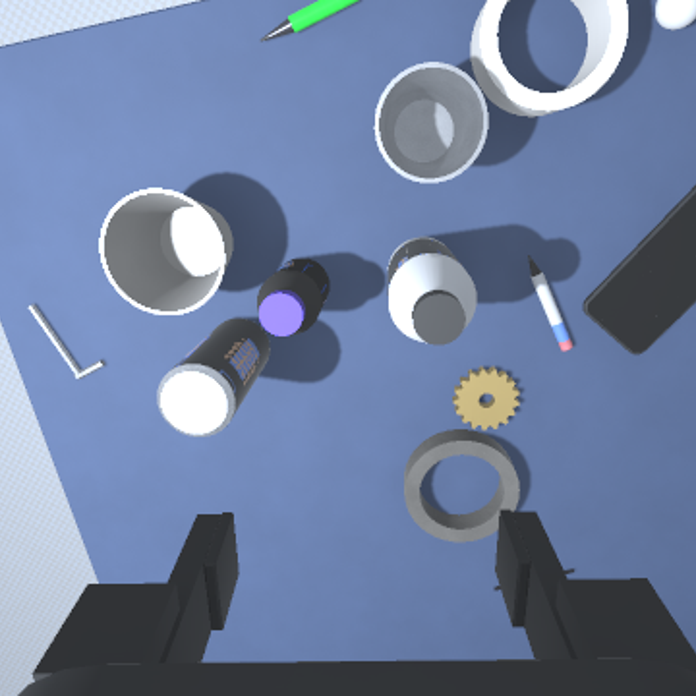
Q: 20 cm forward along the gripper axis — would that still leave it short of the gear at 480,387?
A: Yep.
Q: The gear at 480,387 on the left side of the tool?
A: Nope.
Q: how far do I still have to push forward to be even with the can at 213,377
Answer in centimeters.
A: 24.7 cm.
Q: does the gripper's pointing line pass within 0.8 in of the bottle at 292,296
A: Nope.
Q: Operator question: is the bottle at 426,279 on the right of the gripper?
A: Yep.
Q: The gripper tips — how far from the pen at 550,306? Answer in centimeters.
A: 39.5 cm.
